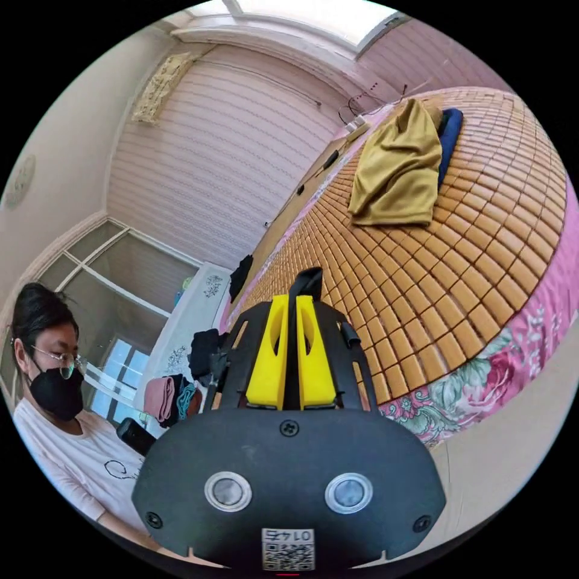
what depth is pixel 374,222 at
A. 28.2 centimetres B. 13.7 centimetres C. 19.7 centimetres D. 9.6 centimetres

A.

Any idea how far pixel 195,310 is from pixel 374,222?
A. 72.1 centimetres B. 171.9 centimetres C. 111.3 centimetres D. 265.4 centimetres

B.

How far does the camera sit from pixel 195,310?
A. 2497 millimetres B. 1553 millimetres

B.

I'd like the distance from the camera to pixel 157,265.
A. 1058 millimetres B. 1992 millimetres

B.

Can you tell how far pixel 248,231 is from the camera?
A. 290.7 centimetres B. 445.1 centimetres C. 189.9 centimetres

C.

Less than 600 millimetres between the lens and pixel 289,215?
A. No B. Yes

A.

